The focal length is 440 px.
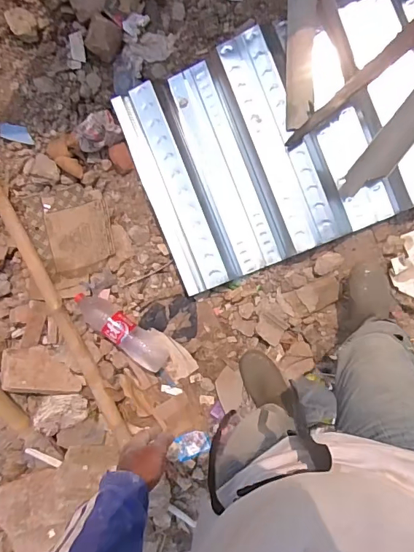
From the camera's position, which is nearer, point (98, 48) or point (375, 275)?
point (375, 275)

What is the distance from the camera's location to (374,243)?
1.25m

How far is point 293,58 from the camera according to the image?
120.9cm

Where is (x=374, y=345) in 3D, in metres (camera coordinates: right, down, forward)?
(0.274, 0.114, 0.711)

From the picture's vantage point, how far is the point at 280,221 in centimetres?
125.9

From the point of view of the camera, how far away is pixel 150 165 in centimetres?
128.2

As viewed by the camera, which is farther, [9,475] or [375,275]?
[9,475]

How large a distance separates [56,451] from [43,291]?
0.51m

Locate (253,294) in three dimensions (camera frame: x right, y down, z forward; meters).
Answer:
(0.138, 0.057, 1.307)

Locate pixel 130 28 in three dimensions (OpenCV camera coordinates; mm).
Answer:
(-221, -719, 1328)

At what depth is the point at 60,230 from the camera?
137.7cm

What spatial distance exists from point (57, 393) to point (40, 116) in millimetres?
844

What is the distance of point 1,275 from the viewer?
135.5 cm

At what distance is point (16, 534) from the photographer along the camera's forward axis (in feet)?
4.36

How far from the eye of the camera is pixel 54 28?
1.36m

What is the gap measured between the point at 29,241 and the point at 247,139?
0.72 meters

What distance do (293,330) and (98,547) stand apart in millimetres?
946

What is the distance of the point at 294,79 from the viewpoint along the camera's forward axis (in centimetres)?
120.7

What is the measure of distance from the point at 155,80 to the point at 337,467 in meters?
1.19

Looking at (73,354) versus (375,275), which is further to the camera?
(73,354)

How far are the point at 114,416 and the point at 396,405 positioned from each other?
964mm
